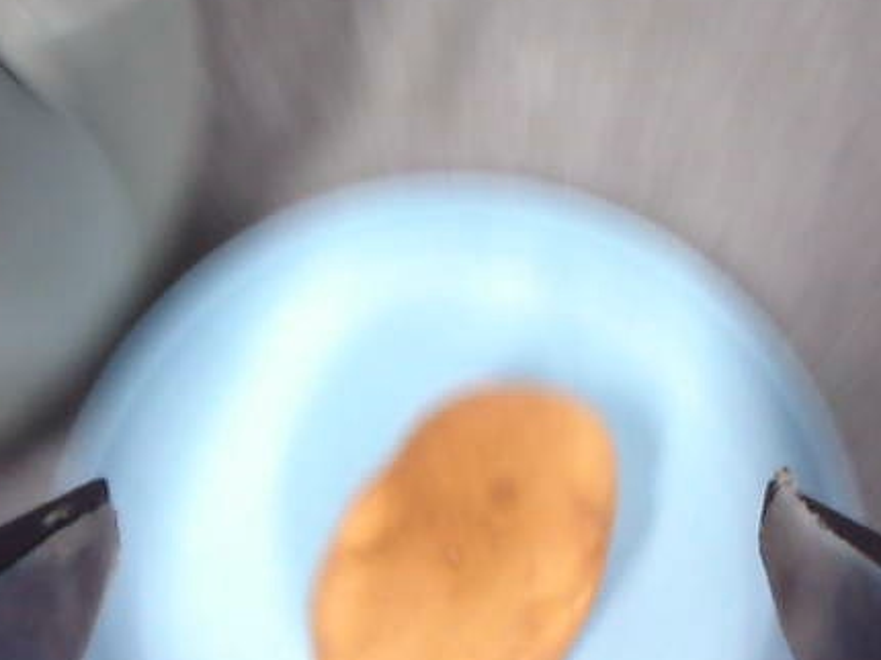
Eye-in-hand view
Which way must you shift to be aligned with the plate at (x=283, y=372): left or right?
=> left
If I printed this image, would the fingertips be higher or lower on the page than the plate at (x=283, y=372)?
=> lower
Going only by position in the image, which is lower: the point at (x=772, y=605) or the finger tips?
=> the point at (x=772, y=605)
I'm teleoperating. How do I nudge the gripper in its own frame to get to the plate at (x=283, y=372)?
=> left: 0.05m, down: 0.04m, forward: 0.13m
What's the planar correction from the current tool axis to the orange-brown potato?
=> right: 0.00m, down: 0.04m
